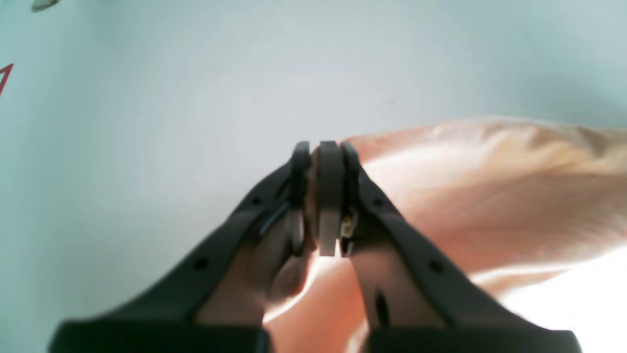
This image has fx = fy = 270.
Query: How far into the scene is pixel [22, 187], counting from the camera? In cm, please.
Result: 22.0 centimeters
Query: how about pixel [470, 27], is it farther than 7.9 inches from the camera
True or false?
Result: true
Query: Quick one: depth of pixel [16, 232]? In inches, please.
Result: 7.9 inches
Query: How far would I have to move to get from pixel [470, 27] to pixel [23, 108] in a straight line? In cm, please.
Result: 46.3 centimeters
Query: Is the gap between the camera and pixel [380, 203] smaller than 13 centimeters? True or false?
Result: true
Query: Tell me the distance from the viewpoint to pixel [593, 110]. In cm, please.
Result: 21.8 centimeters
